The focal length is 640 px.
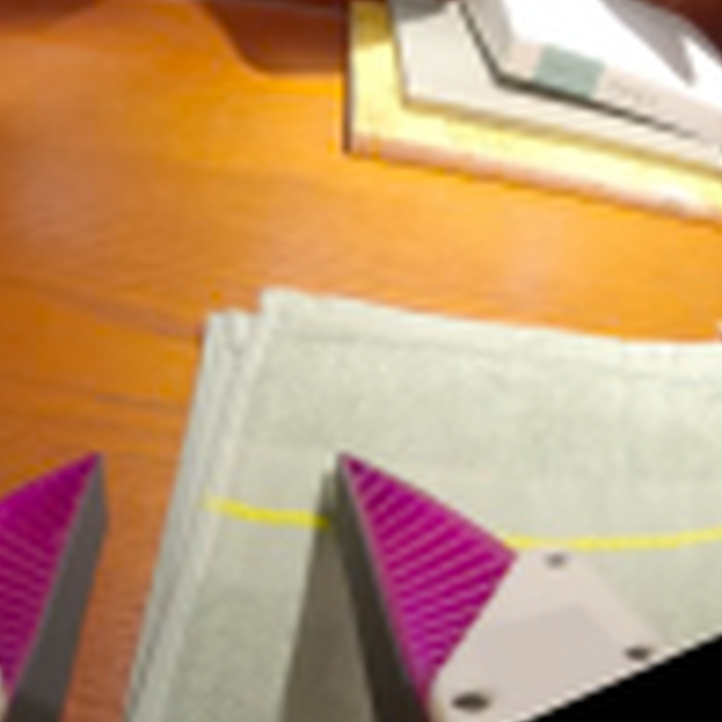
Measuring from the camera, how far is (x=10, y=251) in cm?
25.1

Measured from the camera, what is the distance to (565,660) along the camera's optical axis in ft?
0.280

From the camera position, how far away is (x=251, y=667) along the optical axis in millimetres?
176

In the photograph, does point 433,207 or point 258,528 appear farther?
point 433,207

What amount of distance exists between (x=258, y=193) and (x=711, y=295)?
0.883 feet

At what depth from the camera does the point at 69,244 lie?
0.261 metres

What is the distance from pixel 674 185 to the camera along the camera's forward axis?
1.221ft

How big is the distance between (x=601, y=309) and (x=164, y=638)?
24.5 cm

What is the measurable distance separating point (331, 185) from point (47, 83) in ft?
0.638

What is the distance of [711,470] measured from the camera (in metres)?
0.250

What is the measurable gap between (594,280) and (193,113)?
0.245 metres

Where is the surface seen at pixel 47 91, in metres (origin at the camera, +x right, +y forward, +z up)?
(-0.188, 0.328, 0.161)

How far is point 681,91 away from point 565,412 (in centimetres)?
25.8

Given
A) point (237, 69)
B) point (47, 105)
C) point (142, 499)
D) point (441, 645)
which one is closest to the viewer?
point (441, 645)

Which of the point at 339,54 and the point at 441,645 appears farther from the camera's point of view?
the point at 339,54

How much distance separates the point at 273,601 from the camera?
0.190m

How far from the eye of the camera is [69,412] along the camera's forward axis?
215mm

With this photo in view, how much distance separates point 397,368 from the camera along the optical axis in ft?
0.836

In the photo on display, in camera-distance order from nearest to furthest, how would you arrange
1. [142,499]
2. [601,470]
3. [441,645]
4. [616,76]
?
[441,645] → [142,499] → [601,470] → [616,76]

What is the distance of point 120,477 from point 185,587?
0.152 ft

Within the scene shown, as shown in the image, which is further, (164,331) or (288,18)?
(288,18)

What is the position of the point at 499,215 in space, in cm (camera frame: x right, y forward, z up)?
(7.7, 33.6, 7.5)

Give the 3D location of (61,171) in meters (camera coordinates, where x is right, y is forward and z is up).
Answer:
(-0.152, 0.290, 0.094)
